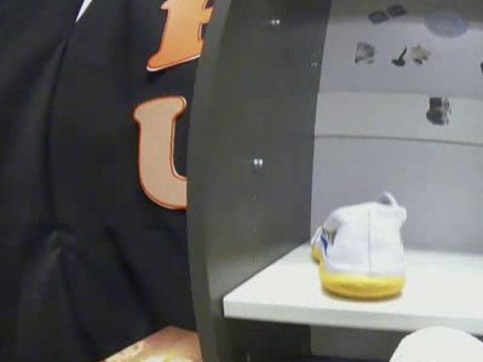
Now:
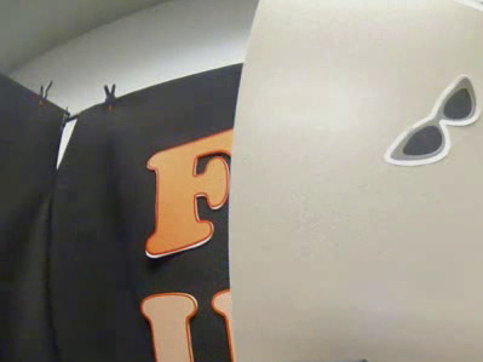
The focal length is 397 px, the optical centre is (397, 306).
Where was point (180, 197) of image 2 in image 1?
[186, 25]
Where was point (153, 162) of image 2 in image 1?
[166, 4]
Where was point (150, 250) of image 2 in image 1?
[151, 65]
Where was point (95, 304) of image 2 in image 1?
[89, 120]
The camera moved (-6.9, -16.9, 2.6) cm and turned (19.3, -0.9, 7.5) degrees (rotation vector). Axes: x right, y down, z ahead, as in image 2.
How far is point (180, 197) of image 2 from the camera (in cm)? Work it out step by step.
Match in image 1: (186, 25)
Lens distortion: too large to triangulate
Estimated depth ≈ 75.3 cm
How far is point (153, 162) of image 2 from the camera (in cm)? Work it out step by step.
Match in image 1: (166, 4)
Lens distortion: too large to triangulate
Estimated depth ≈ 75.7 cm
